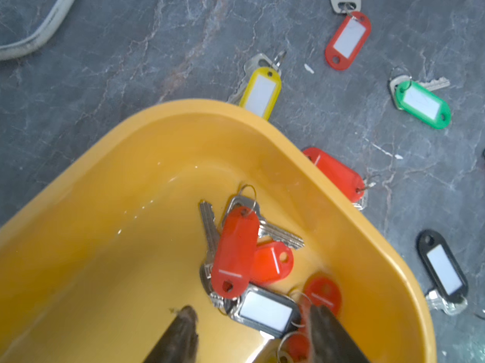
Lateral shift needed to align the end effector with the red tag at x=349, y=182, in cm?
6.6 cm right
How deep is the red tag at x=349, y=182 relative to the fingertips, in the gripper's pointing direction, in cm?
9.3 cm
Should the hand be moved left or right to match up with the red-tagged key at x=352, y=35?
right
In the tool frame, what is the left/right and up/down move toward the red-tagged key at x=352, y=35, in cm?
7.5 cm right / 8.6 cm up
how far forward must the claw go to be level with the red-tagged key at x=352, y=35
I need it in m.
0.157 m
